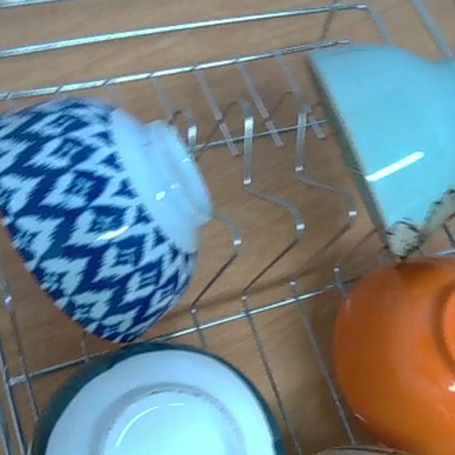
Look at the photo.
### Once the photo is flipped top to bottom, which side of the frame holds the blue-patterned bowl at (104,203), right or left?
left

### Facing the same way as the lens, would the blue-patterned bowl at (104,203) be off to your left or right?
left

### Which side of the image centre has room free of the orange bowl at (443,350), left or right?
left

